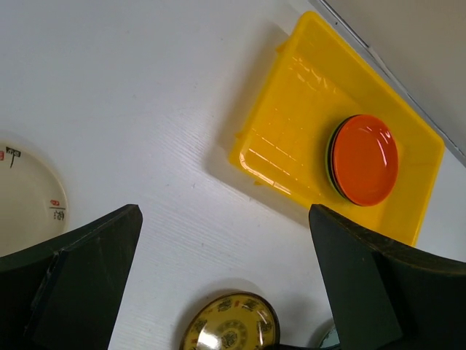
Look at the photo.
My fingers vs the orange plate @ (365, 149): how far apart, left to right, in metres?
right: 0.229 m
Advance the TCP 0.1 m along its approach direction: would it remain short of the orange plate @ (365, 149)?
yep
